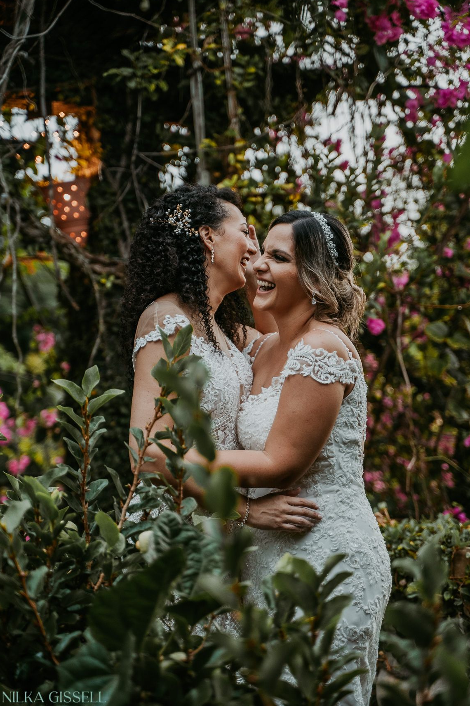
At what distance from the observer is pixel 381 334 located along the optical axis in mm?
3797

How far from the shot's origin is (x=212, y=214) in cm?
224

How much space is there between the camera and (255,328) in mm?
2709

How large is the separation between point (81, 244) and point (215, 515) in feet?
9.55

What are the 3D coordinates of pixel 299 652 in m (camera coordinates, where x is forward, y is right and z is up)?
(0.58, 0.07, -0.33)

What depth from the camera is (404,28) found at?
3118 millimetres

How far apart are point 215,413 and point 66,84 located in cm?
264

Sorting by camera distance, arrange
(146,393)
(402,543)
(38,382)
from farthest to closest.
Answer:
1. (38,382)
2. (402,543)
3. (146,393)

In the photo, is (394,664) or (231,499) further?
(394,664)

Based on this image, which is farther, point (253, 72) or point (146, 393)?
point (253, 72)

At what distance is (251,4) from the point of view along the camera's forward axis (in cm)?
308

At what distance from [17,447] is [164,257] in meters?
3.51

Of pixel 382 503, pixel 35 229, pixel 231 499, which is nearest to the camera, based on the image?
pixel 231 499

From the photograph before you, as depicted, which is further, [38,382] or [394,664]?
[38,382]

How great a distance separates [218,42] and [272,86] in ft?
1.71

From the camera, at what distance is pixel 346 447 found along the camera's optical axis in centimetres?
185

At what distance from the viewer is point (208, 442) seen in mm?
475

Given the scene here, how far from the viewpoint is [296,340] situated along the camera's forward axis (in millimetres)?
1977

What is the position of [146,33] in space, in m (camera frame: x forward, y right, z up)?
(3.17, -0.54, 1.96)

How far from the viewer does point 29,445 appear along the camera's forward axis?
200 inches

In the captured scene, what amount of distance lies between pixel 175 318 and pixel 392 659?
7.04 ft

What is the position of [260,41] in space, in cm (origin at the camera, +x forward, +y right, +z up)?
(339, 17, 204)

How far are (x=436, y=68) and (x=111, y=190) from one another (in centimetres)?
226
